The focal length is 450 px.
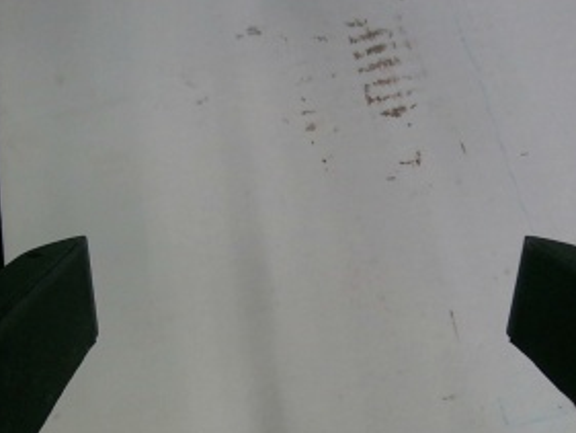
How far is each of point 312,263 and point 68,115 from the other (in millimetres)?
168

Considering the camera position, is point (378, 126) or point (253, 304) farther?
point (378, 126)

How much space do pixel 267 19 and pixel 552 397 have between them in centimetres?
27.9

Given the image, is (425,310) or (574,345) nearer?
(574,345)

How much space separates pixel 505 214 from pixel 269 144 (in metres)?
0.147

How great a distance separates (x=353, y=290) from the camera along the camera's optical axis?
252 millimetres

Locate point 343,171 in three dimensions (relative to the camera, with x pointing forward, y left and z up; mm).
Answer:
(269, -32, 27)

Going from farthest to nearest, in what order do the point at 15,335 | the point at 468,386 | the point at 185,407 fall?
1. the point at 468,386
2. the point at 185,407
3. the point at 15,335

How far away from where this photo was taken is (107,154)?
255 mm

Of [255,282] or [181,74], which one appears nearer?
[255,282]

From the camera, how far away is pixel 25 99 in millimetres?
258

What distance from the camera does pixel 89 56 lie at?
269mm

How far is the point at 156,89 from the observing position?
269 mm

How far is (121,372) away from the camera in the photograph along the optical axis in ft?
0.742

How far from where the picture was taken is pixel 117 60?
0.271 metres

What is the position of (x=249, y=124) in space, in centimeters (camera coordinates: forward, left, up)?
(27.0, 2.4, 5.6)

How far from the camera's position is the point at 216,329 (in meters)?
0.238

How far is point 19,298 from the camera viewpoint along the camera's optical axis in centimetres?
6.7

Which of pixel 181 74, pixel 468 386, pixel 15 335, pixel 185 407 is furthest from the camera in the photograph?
pixel 181 74

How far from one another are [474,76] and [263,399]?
0.238 metres

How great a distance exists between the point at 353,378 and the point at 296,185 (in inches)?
4.41

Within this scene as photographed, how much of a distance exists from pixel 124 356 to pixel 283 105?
17.1cm

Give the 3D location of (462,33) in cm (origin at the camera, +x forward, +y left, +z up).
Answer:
(30.4, -11.5, 12.1)
